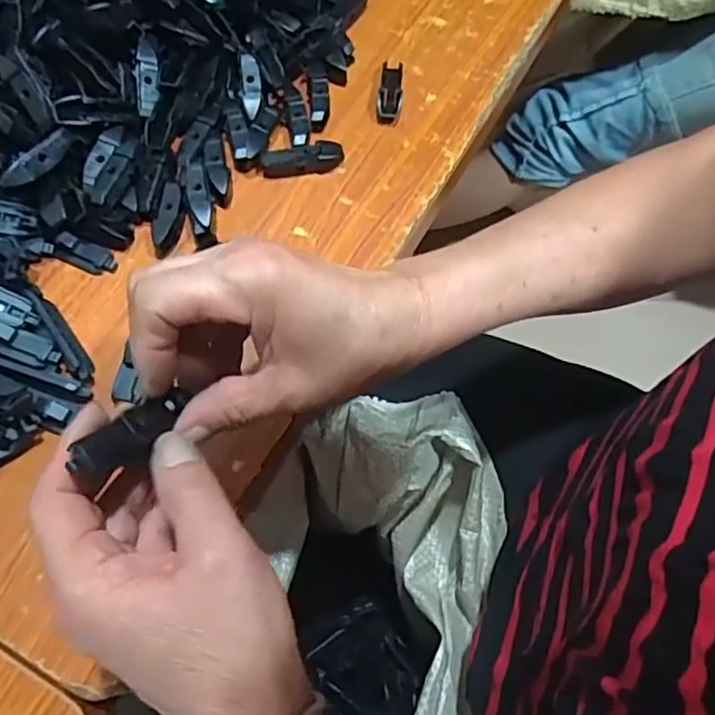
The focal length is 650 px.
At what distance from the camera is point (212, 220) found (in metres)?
0.414

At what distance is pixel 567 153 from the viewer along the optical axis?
31.94 inches

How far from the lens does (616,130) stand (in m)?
0.775

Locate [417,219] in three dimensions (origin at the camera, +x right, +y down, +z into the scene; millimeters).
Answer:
(39, -90, 424)

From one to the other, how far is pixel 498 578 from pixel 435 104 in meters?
0.326

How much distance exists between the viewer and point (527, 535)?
397 millimetres

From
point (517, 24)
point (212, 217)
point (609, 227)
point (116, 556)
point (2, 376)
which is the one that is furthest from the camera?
point (517, 24)

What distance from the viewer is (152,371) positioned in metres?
0.267

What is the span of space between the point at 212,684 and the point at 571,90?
2.527 feet

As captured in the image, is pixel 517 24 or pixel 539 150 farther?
pixel 539 150

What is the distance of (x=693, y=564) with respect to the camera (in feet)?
0.790

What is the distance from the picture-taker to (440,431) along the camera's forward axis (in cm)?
40.0

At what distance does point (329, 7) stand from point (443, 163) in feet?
0.520

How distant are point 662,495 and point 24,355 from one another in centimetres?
33.2

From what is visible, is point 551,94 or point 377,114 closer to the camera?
point 377,114

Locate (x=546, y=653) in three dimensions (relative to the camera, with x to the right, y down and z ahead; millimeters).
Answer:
(95, 149, 327)

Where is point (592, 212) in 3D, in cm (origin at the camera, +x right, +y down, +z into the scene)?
(11.7, -7.2, 32.3)

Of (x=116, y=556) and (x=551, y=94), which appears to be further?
(x=551, y=94)

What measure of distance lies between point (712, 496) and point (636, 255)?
132 mm

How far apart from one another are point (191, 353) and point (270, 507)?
153 mm

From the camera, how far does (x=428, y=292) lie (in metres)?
0.292

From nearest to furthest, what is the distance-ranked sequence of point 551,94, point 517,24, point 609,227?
point 609,227
point 517,24
point 551,94

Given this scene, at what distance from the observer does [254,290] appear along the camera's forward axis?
0.256 metres
